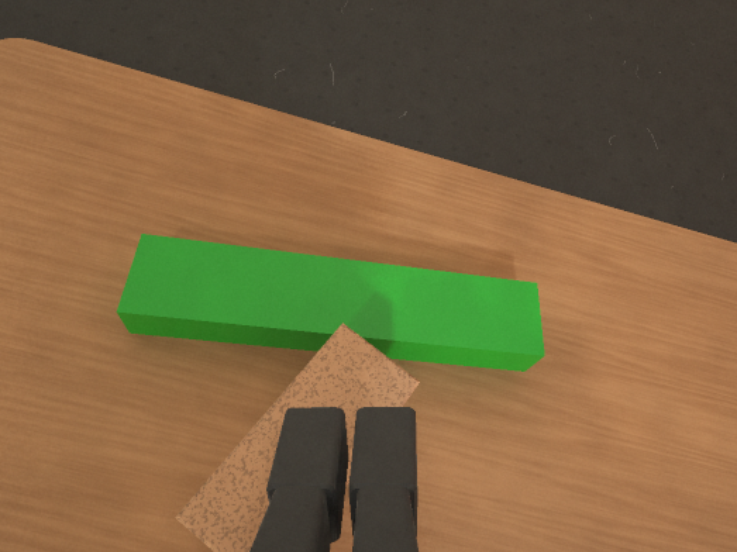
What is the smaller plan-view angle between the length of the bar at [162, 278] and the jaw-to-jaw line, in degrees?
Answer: 2
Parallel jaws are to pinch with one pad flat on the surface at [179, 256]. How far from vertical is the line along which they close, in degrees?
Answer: 0
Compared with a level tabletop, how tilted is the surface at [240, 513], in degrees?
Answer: 0
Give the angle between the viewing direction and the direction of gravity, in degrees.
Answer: 28
